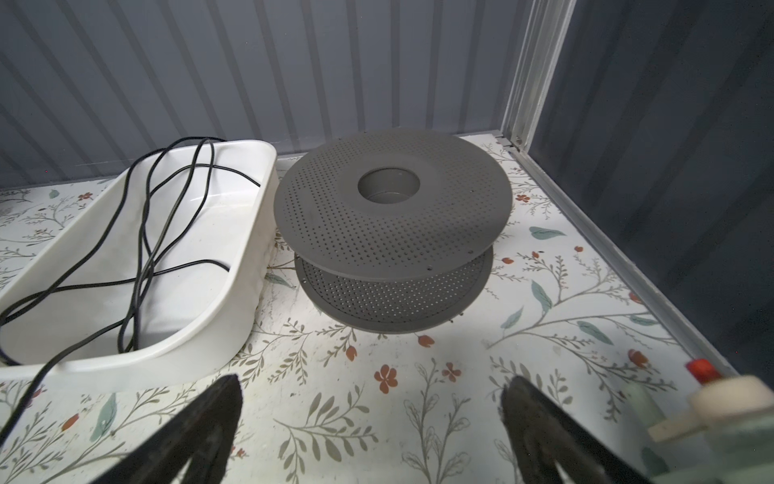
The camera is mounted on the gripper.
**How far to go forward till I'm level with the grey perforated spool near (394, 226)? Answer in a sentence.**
The forward offset of the grey perforated spool near (394, 226) from the gripper's fingertips along the gripper's axis is 12.6 centimeters.

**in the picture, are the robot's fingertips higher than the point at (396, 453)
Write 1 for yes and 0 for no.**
1.

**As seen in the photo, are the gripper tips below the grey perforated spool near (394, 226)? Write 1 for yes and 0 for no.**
1.

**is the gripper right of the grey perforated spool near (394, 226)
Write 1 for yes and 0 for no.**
0

